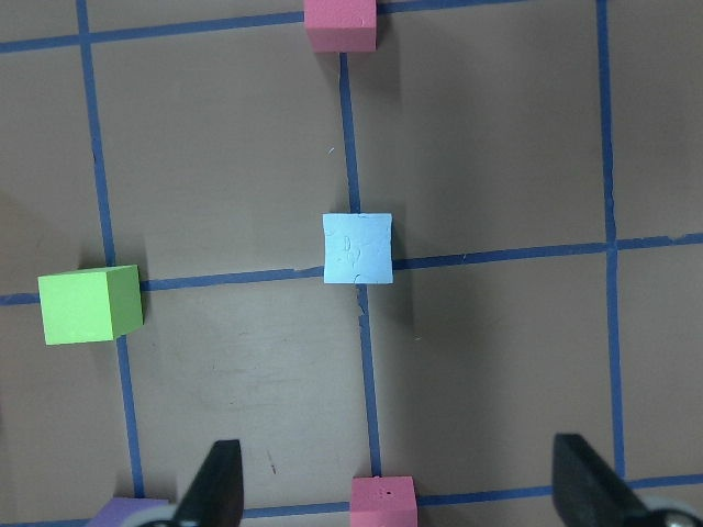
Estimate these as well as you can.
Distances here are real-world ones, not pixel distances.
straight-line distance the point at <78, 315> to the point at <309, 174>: 239 mm
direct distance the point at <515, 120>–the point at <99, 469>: 534 mm
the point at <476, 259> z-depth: 489 mm
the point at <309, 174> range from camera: 485 mm
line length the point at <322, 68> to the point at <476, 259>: 232 mm
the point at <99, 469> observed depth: 513 mm
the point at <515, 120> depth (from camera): 477 mm
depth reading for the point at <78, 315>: 438 mm
